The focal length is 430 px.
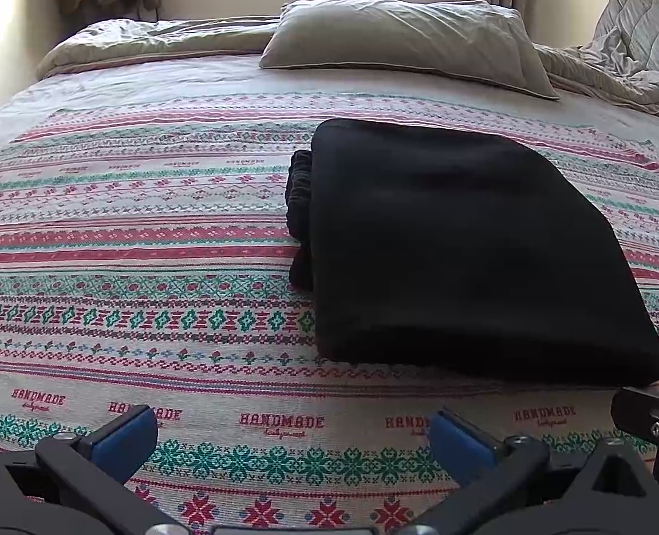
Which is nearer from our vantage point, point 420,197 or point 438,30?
point 420,197

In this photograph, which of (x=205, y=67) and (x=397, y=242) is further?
(x=205, y=67)

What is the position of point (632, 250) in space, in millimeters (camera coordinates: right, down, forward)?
(288, -25, 330)

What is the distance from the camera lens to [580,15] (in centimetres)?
161.8

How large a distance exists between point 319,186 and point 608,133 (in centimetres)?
72.2

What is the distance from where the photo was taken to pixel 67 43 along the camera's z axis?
3.259 ft

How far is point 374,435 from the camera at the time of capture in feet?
0.599

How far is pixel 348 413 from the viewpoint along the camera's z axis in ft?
0.627

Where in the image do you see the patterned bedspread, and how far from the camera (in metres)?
(106, 277), 0.264 metres

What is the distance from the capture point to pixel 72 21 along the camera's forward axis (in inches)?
65.95

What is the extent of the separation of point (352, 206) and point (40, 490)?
19.8 cm

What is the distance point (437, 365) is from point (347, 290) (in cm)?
6.7

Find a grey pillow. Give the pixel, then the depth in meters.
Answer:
(410, 43), 0.813 meters

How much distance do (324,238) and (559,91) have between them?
39.96 inches

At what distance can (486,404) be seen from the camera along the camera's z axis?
0.648 ft

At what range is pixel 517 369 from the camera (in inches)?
7.96

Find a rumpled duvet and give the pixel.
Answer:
(610, 71)

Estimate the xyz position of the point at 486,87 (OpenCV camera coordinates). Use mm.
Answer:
(338, -388, 808)

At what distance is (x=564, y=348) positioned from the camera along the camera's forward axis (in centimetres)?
18.9

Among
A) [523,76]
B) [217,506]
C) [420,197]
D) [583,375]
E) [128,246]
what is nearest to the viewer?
[217,506]
